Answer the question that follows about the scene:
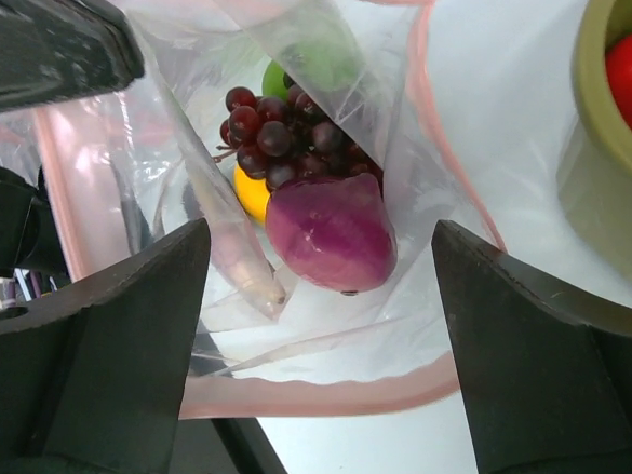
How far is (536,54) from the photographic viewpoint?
1.203 ft

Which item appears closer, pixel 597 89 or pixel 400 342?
pixel 597 89

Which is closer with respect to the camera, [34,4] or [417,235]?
[34,4]

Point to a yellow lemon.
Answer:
(249, 194)

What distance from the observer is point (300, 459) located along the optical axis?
1.092ft

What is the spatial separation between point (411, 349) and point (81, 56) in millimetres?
293

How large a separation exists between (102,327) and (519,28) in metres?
0.433

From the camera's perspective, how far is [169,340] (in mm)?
111

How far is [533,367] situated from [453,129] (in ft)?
1.073

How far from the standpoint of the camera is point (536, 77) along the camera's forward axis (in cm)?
36.0

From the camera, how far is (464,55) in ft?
1.277

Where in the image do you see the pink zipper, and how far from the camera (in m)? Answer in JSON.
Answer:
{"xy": [324, 393], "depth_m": 0.341}

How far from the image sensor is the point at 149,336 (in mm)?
99

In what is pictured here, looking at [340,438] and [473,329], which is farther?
[340,438]

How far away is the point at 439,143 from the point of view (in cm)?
36.9

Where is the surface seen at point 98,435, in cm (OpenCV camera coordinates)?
(-4.1, 3.7, 7.9)

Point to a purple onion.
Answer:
(332,231)

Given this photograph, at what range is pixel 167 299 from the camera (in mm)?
109

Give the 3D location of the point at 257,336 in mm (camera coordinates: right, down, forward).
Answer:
(-51, 84, 372)

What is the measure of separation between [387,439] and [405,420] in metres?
0.020
